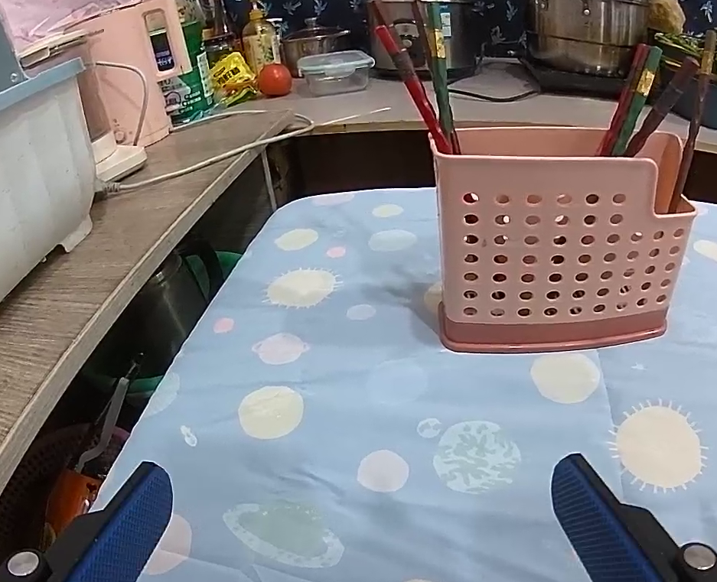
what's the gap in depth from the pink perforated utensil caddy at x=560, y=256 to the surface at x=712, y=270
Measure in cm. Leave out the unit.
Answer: 8.8
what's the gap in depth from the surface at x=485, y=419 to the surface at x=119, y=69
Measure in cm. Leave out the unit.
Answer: 31.5
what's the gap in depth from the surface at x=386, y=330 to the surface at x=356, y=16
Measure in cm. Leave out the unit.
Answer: 78.0
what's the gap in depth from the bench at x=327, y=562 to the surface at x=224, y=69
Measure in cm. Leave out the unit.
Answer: 75.3
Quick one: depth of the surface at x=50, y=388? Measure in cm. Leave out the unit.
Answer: 25.8
